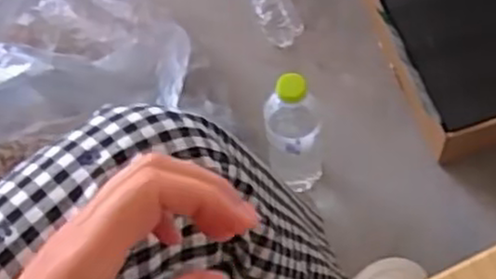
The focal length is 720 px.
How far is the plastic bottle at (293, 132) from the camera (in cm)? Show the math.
Opposite edges: (287, 72), (300, 193)
Real size ~ 14.2 cm
Size in pixels = sqrt((300 - 287)**2 + (193 - 72)**2) = 122 px
Depth = focal length * real size / size in pixels = 720 * 14.2 / 122 = 83.8 cm
